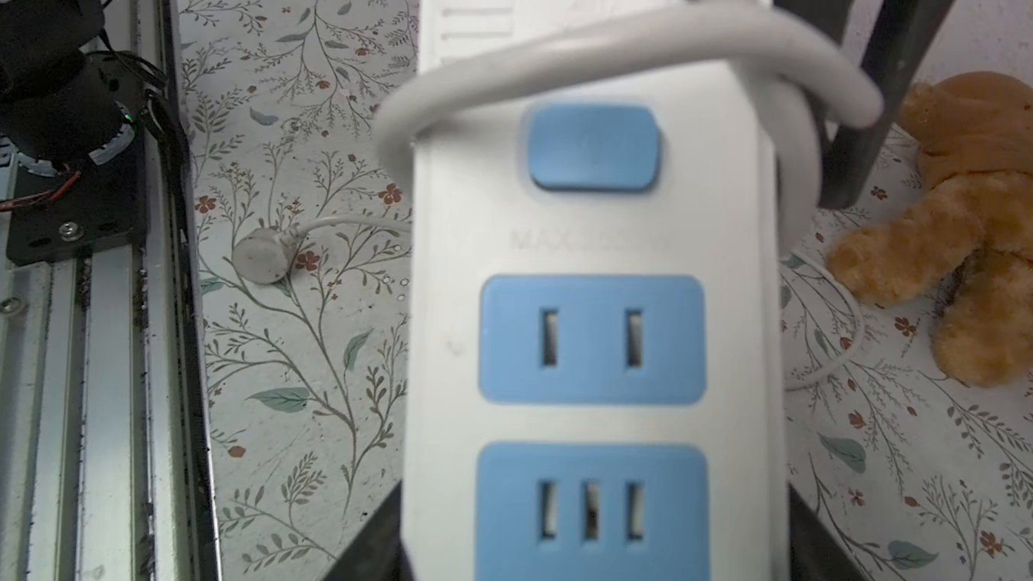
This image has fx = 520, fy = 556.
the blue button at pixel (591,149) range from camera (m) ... 0.074
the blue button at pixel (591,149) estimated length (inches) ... 0.8
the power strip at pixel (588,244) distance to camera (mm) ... 74
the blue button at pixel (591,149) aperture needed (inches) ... 0.5
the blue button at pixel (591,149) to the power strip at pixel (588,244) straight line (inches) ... 0.5
